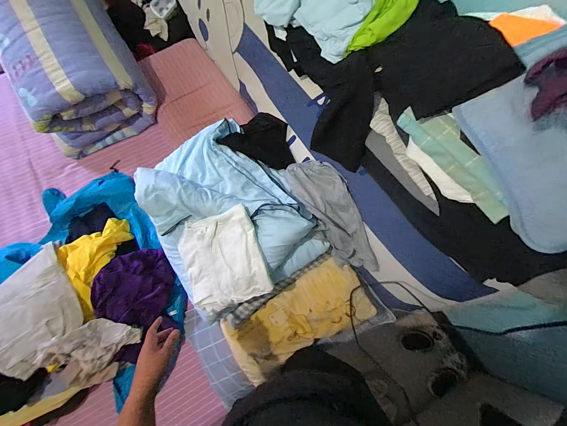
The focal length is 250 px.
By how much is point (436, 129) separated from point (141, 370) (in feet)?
2.187

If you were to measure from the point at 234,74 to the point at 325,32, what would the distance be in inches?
21.51

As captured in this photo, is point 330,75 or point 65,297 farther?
point 65,297

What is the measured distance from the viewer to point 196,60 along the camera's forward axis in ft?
3.617

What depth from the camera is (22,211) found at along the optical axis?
1.031 meters

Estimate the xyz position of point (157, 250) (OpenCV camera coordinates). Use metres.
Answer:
(-0.456, 0.136, 0.910)

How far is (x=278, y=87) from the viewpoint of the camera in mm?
820

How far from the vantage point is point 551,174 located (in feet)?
1.176

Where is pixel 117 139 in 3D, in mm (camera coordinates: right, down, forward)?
(-727, -322, 1108)

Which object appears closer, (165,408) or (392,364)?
(165,408)

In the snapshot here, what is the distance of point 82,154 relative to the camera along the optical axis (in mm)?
1035

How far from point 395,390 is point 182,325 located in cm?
92.6

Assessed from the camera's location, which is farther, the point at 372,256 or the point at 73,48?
the point at 73,48

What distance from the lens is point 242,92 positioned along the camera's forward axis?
1037 mm

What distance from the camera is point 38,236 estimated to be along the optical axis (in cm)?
103.8

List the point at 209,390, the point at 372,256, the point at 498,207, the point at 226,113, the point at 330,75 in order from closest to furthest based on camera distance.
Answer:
1. the point at 498,207
2. the point at 330,75
3. the point at 372,256
4. the point at 209,390
5. the point at 226,113

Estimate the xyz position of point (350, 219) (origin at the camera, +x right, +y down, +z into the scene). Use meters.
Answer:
(0.190, 0.019, 0.715)

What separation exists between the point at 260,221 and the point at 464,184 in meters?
0.459

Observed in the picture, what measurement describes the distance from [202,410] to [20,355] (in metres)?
0.517

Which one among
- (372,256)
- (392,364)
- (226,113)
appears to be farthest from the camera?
(392,364)

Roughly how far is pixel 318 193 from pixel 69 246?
82.1cm

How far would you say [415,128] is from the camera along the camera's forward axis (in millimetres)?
467

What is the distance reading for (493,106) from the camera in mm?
389
